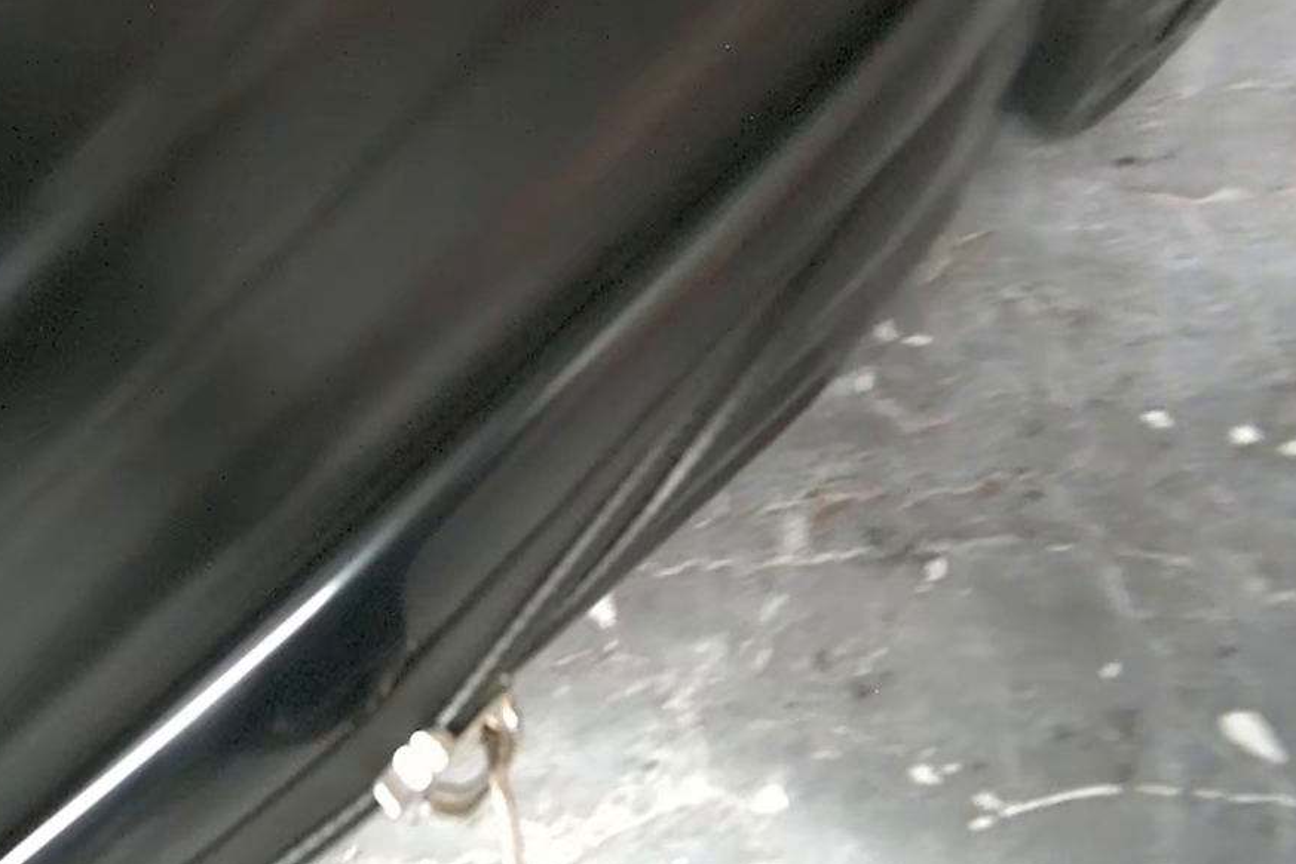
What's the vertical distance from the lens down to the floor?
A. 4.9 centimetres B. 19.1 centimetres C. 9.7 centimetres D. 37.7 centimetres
B
